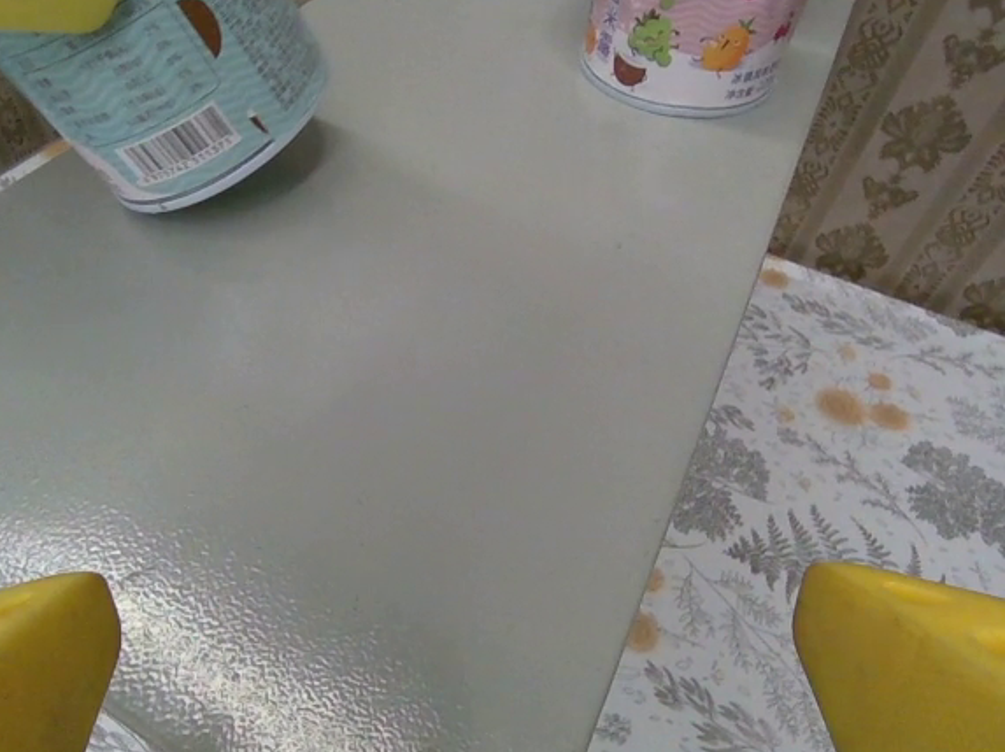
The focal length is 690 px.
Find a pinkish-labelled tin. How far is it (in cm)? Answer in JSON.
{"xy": [698, 4], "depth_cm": 21.5}
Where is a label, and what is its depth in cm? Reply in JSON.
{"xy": [200, 78], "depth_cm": 16.0}
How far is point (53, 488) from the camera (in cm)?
14.0
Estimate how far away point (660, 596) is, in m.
0.482
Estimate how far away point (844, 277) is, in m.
0.716
